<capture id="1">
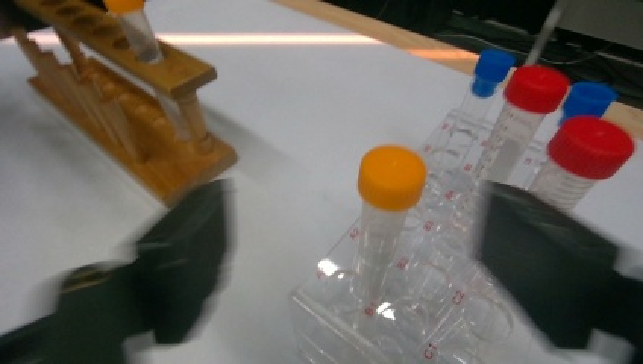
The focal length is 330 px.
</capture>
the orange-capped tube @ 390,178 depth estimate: 101 mm
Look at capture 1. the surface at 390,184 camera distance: 100 mm
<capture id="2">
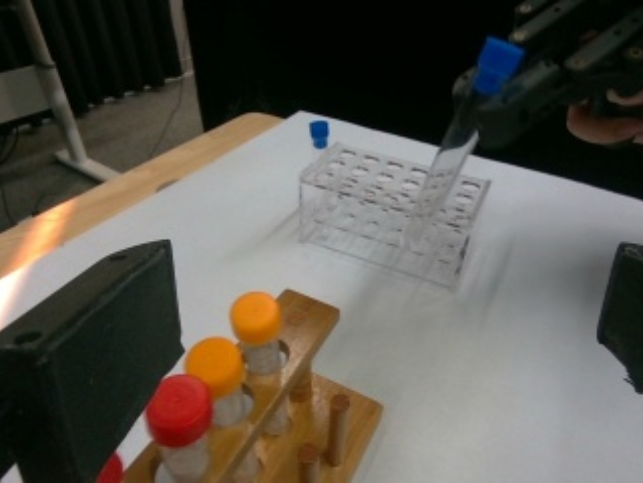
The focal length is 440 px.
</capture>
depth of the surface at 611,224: 453 mm
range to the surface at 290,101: 1393 mm
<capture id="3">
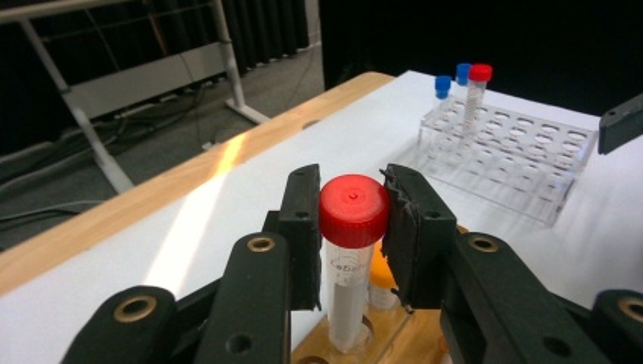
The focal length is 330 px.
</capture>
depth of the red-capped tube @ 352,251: 95 mm
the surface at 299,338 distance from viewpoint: 255 mm
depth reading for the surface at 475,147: 336 mm
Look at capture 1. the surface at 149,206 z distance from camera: 243 mm
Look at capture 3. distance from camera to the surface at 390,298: 174 mm
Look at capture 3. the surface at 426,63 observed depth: 1196 mm
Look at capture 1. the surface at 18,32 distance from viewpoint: 275 mm
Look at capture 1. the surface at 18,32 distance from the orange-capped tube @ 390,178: 347 mm
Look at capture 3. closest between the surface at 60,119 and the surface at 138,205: The surface at 138,205
